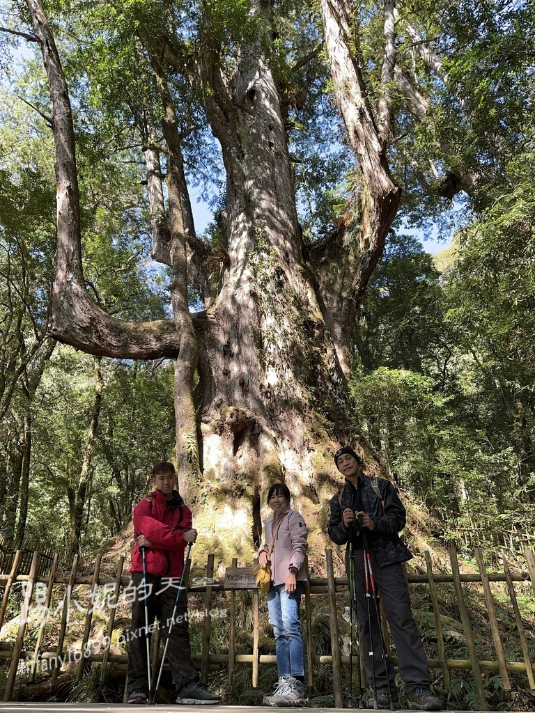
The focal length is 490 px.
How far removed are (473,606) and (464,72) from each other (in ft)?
22.9

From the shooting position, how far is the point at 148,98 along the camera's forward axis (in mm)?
9516

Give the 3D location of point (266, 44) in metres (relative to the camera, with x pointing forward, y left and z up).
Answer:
(9.24, 0.02, 5.87)

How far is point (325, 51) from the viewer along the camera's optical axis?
10.3m

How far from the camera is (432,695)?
2900mm

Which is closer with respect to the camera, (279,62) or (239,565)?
(239,565)

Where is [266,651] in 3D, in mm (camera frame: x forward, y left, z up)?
(3953, 8, -2377)

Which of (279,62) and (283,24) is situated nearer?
(279,62)

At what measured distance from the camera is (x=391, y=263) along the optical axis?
50.6ft

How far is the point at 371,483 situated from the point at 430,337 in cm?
1047

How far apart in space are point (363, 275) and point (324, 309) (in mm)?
1036

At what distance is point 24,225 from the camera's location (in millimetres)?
11133

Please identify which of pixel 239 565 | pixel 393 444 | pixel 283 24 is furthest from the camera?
pixel 283 24

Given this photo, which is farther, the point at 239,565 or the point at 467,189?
the point at 467,189

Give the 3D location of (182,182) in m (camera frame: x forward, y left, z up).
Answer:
(9.62, 1.66, 3.41)

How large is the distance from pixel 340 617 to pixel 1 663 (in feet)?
9.27

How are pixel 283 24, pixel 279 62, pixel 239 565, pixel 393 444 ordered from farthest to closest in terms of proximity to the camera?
pixel 283 24
pixel 279 62
pixel 393 444
pixel 239 565

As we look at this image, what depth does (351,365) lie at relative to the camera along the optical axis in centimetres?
909

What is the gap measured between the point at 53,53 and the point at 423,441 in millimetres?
8668

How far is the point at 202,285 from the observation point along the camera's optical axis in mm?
10625

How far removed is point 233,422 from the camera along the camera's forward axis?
264 inches

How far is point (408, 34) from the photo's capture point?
38.8ft

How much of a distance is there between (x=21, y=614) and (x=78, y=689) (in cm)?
78
